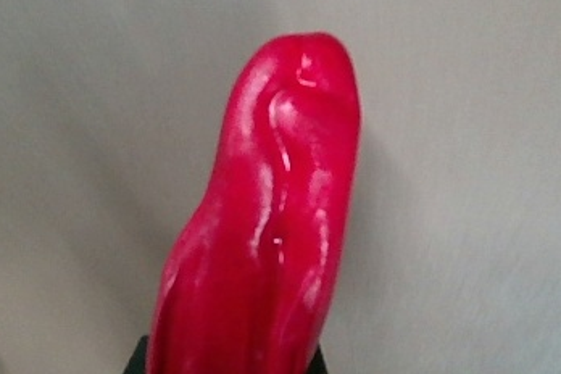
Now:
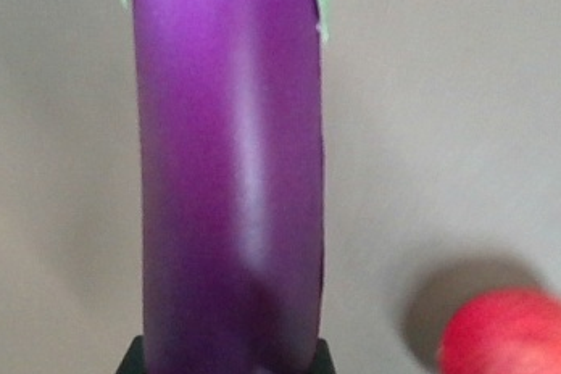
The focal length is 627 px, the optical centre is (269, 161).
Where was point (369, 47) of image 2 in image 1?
hidden
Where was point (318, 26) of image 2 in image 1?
moved
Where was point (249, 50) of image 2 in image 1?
moved
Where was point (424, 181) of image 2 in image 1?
out of view
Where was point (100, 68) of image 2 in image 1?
out of view
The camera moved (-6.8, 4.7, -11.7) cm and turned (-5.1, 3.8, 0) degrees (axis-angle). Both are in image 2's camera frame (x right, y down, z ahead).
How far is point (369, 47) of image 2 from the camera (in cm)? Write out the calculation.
In image 1: hidden, so can't triangulate
Depth by eye ≈ 29.9 cm
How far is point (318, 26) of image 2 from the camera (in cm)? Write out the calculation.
In image 1: it moved, so can't triangulate
Depth by eye ≈ 12.3 cm
